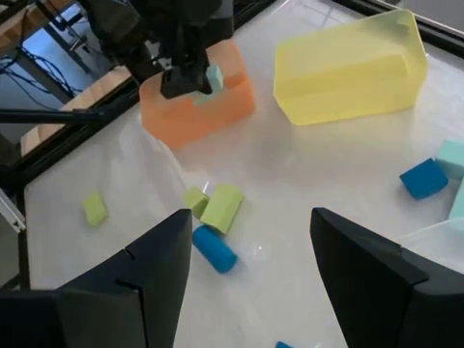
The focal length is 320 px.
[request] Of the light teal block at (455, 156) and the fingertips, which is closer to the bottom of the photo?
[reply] The fingertips are closer to the bottom edge than the light teal block at (455, 156).
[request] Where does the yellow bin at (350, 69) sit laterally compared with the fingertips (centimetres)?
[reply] That's 17.3 centimetres right.
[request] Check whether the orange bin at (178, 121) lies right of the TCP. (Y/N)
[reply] N
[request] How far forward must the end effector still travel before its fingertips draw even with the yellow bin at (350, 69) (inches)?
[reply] The yellow bin at (350, 69): 16.1 inches.
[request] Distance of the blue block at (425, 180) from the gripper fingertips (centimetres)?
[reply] I estimate 30.8 centimetres.
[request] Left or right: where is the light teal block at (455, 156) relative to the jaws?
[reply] Right for the light teal block at (455, 156).
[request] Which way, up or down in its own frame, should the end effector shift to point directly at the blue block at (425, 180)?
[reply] It's down.
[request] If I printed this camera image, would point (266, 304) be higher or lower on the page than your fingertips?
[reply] In the camera image, point (266, 304) appears lower than the fingertips.
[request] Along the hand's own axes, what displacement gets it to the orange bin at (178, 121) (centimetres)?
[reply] Shift 9.1 centimetres left, 4.2 centimetres down and 39.1 centimetres forward.
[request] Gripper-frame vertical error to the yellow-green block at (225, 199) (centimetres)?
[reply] Move the gripper 12.5 centimetres down.
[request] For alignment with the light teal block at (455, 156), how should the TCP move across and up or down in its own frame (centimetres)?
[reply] Shift 23.0 centimetres right and 4.4 centimetres down.
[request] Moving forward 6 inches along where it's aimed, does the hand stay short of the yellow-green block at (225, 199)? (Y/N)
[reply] Y
